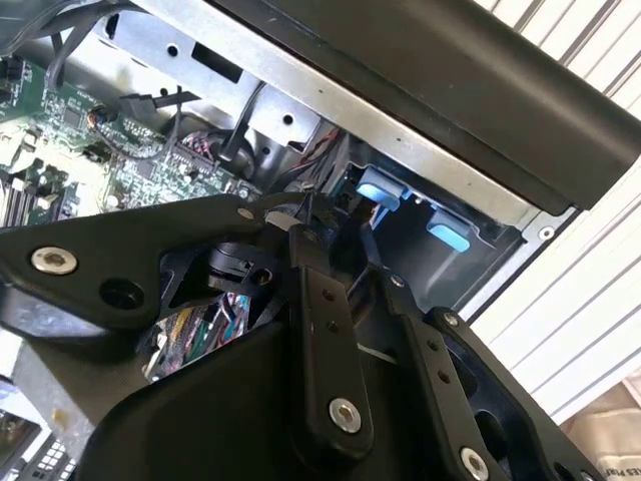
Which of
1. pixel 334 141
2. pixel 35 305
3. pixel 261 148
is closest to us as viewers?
pixel 35 305

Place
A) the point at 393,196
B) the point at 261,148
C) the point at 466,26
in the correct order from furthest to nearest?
1. the point at 261,148
2. the point at 393,196
3. the point at 466,26

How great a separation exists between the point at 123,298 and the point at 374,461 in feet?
0.170

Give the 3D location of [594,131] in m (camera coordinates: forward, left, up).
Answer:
(0.119, -0.083, 0.033)

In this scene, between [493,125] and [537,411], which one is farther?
[493,125]

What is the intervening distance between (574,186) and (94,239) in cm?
13.5

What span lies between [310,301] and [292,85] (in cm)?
6.8

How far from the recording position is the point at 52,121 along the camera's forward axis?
28.1 cm

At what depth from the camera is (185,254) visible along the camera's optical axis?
0.088m

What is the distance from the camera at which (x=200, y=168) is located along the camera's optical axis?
0.286m

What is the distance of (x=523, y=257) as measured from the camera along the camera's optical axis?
0.141 m

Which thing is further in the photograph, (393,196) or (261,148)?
(261,148)

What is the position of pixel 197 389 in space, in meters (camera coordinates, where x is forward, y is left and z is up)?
(0.064, 0.020, -0.024)

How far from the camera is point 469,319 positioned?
0.155 metres

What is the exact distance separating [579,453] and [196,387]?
7.9 centimetres

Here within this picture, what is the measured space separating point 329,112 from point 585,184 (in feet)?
0.276

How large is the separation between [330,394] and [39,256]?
0.054m

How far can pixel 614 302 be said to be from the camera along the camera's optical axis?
338 mm

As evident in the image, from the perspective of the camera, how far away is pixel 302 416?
0.204ft

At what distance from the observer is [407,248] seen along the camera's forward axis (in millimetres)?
216

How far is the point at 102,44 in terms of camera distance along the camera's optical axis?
26.6cm

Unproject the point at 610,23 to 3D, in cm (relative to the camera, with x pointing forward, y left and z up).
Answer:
(24.6, -18.3, 13.5)
